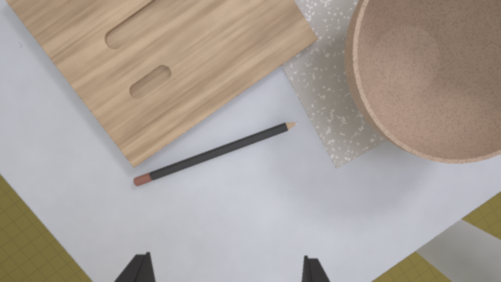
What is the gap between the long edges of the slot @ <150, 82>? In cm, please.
around 1.2 centimeters
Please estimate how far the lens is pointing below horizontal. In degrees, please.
around 82°
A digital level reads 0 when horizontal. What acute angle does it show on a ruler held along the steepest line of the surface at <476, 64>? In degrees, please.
around 47°
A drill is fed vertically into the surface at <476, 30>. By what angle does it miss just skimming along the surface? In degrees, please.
around 42°
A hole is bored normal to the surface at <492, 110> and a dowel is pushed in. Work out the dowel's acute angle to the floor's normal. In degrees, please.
around 64°
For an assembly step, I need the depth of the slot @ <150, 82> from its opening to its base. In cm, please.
around 0.4 centimeters
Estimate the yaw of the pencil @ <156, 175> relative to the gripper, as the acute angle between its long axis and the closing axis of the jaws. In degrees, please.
around 21°
